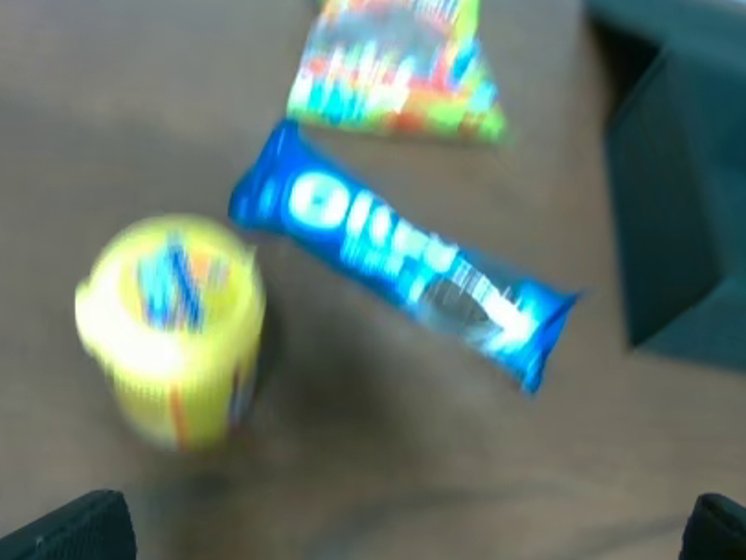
Is the Oreo packet seen at x=298, y=199 inside a full-height crop that spans from the image's left edge to the gripper? Answer: yes
If a printed copy of the photo were rotated by 180 degrees once, where would the small yellow mint tub seen at x=171, y=291 be, left or right? Answer: right
To get the small yellow mint tub seen at x=171, y=291 out of the picture by the longest sideways route, do I slide it left or right? Answer: right
